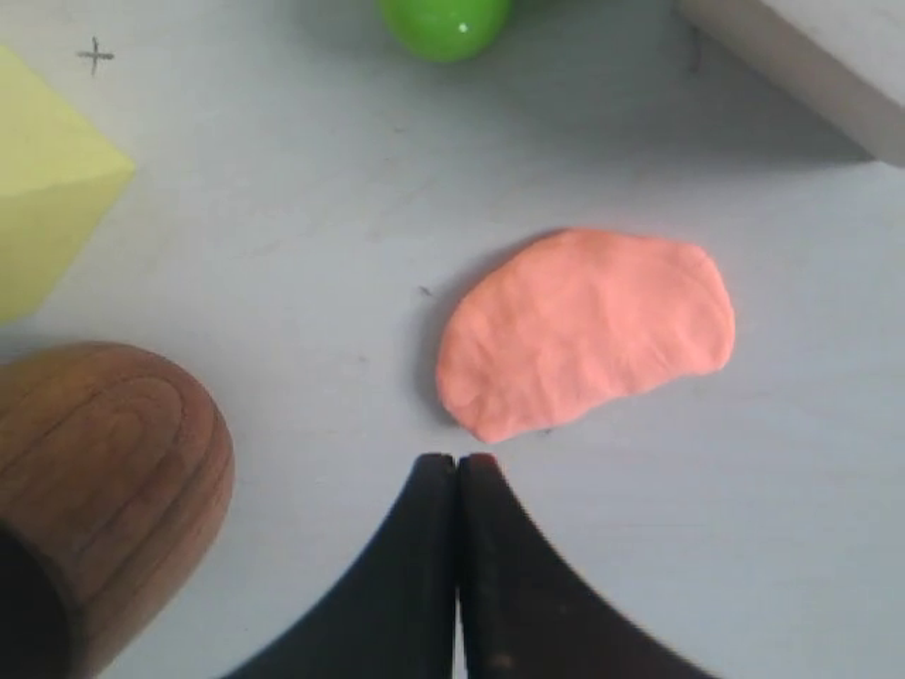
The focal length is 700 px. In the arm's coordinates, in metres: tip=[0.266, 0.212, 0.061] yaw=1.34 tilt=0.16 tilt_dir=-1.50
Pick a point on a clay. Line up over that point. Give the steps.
Clay: at (596, 317)
Going straight down, the gripper lands at: (493, 344)
Error right in the picture ~ 0.024 m
Error up in the picture ~ 0.011 m
Picture right, in the arm's axes = (cos(yaw), sin(yaw)) = (cos(1.34), sin(1.34)) = (0.229, 0.973)
Picture up, in the arm's axes = (-sin(yaw), cos(yaw)) = (-0.973, 0.229)
Move = error right * picture right + error up * picture up = 0.024 * (0.229, 0.973) + 0.011 * (-0.973, 0.229) = (-0.005, 0.026) m
New position = tip + move = (0.266, 0.212) + (-0.005, 0.026) = (0.261, 0.238) m
Length of the move = sqrt((-0.005)**2 + 0.026**2) = 0.026 m
Lined up before moving (within 0.02 m)? 0.026 >= 0.02, so no
